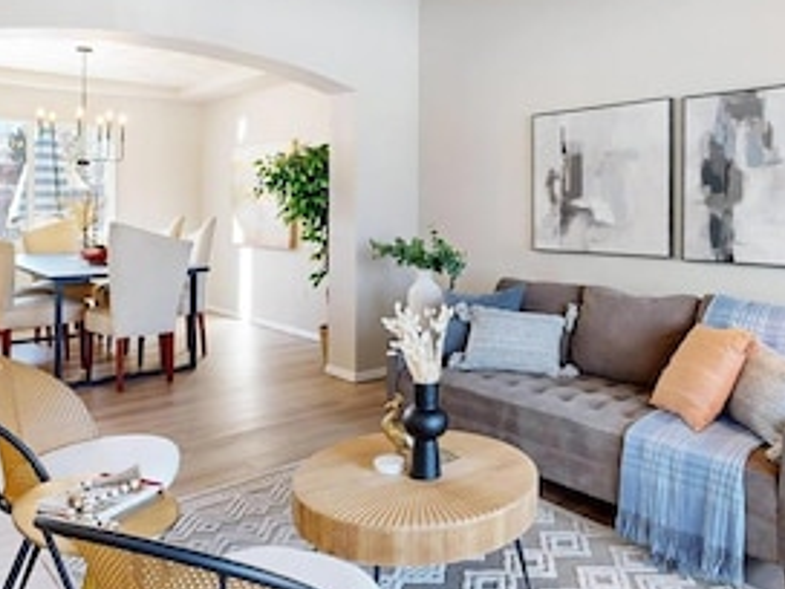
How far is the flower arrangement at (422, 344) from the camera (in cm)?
226.0
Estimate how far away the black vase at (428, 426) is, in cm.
227.1
